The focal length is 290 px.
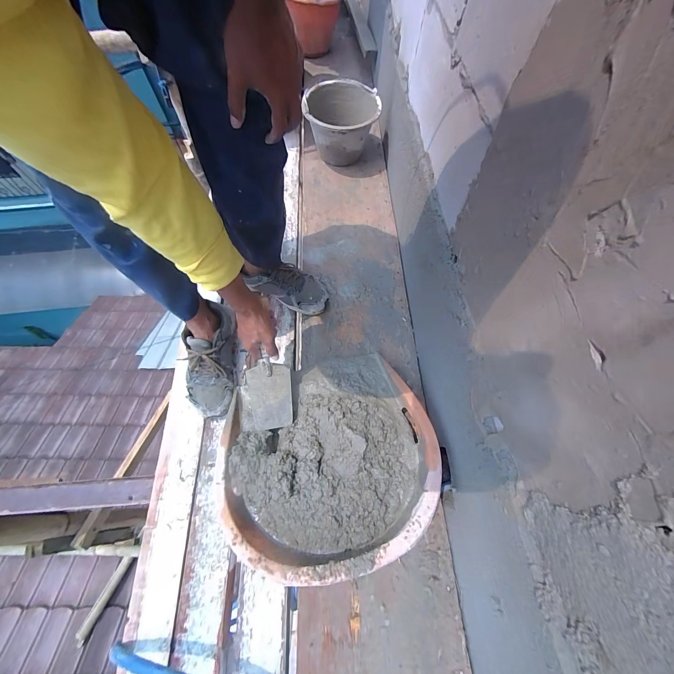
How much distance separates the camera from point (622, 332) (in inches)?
9.55

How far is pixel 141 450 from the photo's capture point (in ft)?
4.286

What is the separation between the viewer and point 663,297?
211 millimetres

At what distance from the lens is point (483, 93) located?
1.428ft

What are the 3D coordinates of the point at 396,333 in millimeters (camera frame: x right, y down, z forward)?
(164, -10, 790)

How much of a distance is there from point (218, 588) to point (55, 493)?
474 millimetres

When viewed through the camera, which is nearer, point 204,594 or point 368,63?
point 204,594

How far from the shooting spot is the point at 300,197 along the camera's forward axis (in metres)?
1.006

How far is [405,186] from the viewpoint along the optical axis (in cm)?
83.3

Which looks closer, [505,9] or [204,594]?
[505,9]

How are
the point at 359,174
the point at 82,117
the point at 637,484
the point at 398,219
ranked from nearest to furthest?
the point at 82,117, the point at 637,484, the point at 398,219, the point at 359,174

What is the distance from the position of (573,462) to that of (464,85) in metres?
0.598

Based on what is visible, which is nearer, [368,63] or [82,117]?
[82,117]

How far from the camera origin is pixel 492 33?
1.324 ft

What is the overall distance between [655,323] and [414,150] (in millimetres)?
723

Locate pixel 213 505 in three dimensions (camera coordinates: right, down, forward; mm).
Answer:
(-267, 364, 618)

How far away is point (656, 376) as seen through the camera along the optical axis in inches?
8.57

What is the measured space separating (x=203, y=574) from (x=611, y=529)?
2.205ft

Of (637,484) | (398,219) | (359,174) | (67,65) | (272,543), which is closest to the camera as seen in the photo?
(67,65)

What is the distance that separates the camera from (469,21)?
466 mm

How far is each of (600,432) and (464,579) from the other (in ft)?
1.433

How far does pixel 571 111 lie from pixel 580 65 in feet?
0.118

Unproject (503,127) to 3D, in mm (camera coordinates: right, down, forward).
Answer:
(226, -285, 389)
